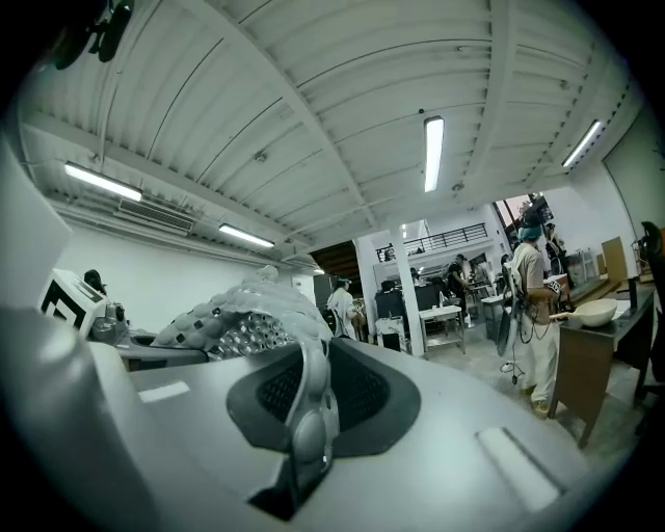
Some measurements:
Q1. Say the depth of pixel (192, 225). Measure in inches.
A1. 82.2 inches

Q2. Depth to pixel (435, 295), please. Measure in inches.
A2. 106.9 inches

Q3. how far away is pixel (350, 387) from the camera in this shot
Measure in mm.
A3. 85 millimetres

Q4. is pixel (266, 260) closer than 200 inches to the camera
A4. yes

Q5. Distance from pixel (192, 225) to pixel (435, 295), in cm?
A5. 459.6 centimetres

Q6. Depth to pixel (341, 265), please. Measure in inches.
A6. 168.9 inches

